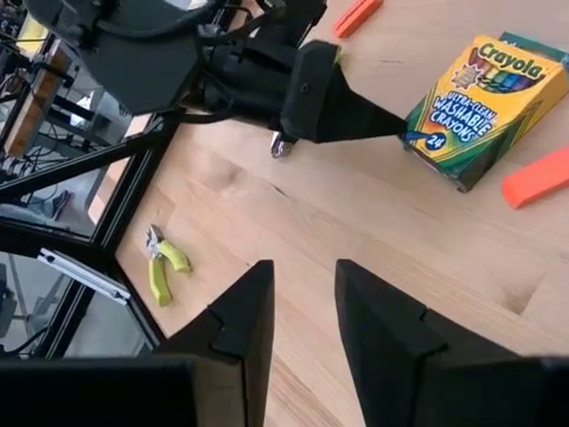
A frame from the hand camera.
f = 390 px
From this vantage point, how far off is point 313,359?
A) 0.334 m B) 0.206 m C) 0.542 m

A)

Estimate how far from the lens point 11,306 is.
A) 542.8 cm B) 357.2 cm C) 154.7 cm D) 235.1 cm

D)

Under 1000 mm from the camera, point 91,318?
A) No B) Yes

B)

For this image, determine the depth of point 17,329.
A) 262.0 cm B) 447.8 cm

A)

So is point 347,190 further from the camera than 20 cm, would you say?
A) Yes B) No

A)

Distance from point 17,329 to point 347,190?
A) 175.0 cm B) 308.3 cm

B)

